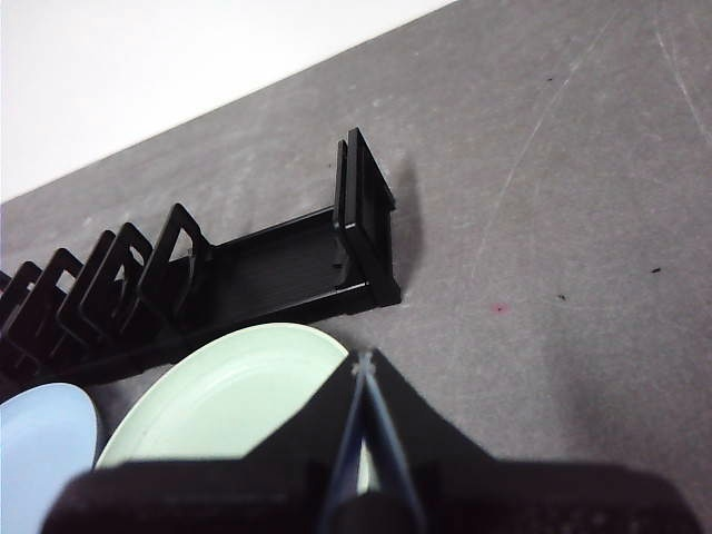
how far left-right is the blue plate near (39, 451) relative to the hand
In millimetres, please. It comes to 263 millimetres left.
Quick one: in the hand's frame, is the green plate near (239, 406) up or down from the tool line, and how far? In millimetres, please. It's 149 millimetres down.
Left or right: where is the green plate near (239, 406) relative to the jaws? left
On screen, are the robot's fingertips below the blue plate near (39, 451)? No.
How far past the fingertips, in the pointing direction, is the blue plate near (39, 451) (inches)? 8.3 inches more.
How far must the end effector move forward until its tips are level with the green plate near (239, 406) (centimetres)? Something like 17.9 centimetres.
